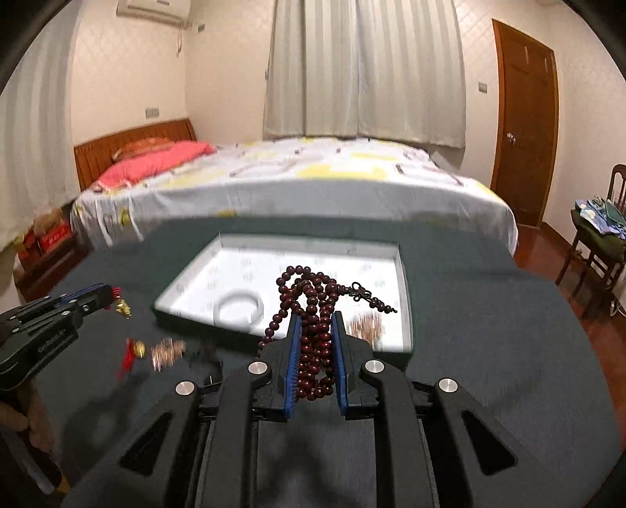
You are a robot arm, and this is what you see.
Measured from the camera, the point at (440, 145) sits behind the point at (220, 157) by 0.32 meters.
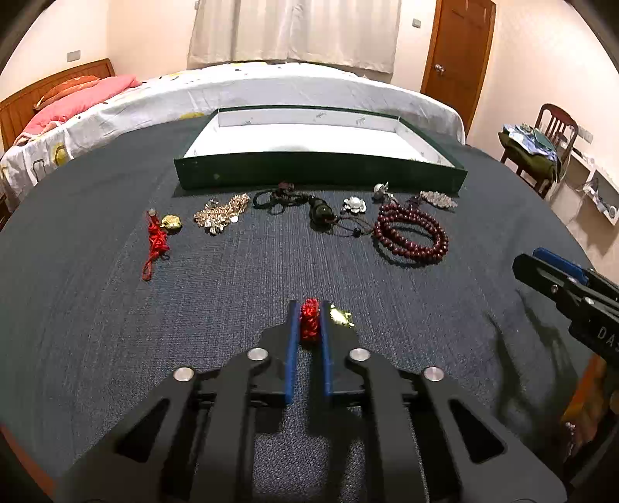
Measured from the camera, the point at (429, 126) sits behind the point at (464, 290) by 0.45 meters.
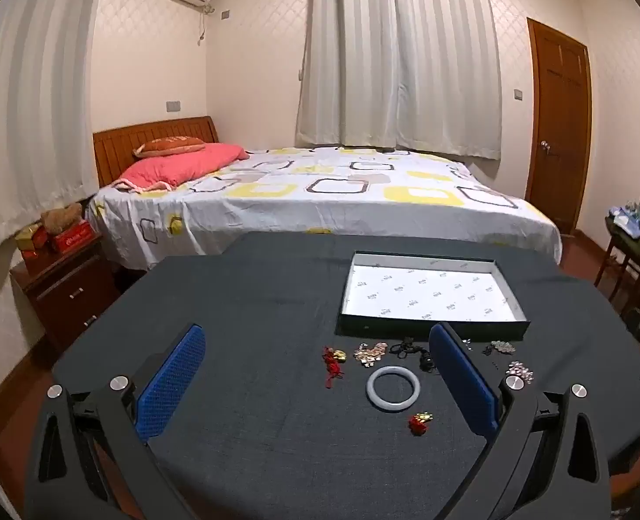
Measured from the camera, the point at (526, 156) sits behind the point at (196, 402) by 1.43 meters.
